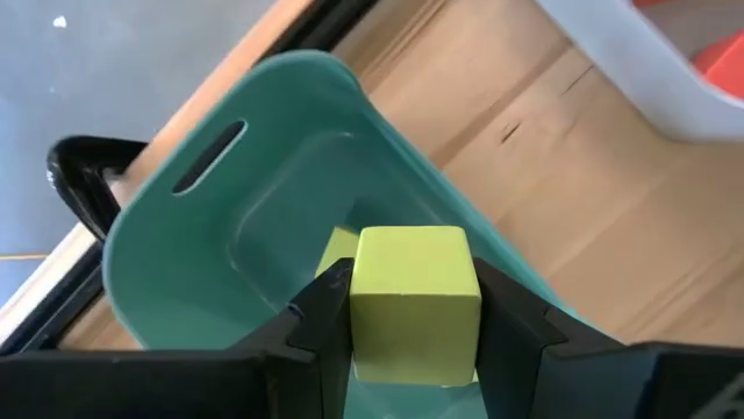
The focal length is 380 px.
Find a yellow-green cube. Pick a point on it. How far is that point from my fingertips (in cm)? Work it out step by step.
Where the fingertips would meet: pixel (409, 279), depth ~ 11.0 cm
Yellow-green cube: pixel (415, 302), depth ~ 8.1 cm
Ahead = object depth - fingertip depth = 8.1 - 11.0 = -2.9 cm
Right of the fingertips ~ -0.1 cm
Down from the fingertips ~ 0.0 cm
Distance = sqrt(ahead**2 + right**2 + down**2) = sqrt((-2.9)**2 + (-0.1)**2 + 0.0**2) = 2.9 cm
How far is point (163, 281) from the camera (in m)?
0.184
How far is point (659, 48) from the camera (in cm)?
15.1
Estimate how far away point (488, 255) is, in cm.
21.0
